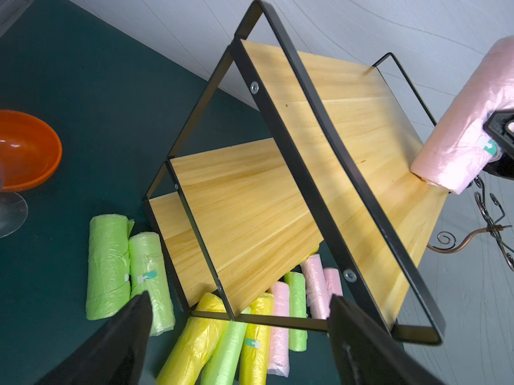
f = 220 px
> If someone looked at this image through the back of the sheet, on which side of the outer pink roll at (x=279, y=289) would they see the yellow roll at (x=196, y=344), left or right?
Right
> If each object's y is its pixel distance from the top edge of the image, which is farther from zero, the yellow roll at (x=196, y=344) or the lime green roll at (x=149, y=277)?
The yellow roll
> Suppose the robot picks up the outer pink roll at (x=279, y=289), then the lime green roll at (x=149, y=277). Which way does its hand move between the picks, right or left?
Left
